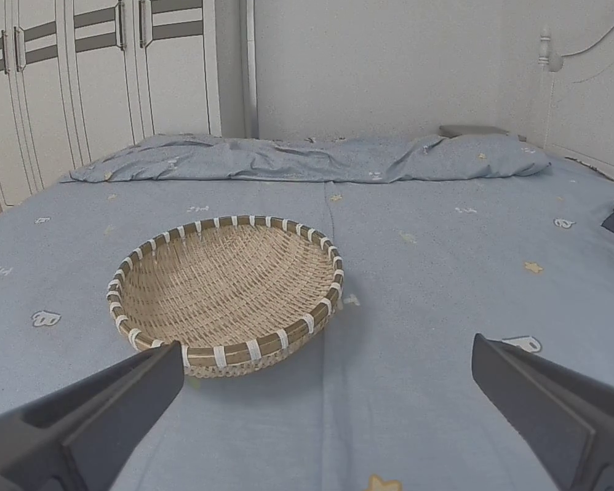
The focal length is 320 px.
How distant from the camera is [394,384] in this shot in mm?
312

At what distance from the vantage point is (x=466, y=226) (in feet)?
1.995

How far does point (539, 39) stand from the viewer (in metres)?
1.125

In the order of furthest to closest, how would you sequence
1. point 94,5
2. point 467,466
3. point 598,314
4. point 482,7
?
point 482,7 > point 94,5 > point 598,314 > point 467,466

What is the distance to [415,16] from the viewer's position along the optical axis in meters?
1.483

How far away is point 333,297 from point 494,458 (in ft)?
0.695

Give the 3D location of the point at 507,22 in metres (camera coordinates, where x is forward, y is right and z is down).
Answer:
(1.385, 1.199, -1.290)

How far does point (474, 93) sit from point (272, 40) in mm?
1287

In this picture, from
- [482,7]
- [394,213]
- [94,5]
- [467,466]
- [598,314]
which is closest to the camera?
[467,466]

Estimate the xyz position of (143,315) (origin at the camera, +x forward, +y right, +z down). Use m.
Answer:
(0.368, -0.198, 0.090)

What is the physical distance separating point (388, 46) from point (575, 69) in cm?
102.9

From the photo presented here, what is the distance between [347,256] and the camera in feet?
1.731

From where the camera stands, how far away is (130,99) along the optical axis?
4.203 ft

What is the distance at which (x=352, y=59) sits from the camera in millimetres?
1626

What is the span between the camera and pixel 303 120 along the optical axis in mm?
1811

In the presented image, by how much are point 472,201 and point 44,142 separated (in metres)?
1.987

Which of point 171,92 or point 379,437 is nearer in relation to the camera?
point 379,437

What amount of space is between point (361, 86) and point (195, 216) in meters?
1.446

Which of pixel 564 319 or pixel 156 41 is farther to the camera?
pixel 156 41

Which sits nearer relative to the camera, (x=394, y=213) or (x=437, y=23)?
(x=394, y=213)

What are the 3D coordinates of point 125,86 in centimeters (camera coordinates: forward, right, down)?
(124.7, -85.5, -69.9)

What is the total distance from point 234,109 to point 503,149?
130.0 centimetres

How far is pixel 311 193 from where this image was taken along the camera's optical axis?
78.8cm
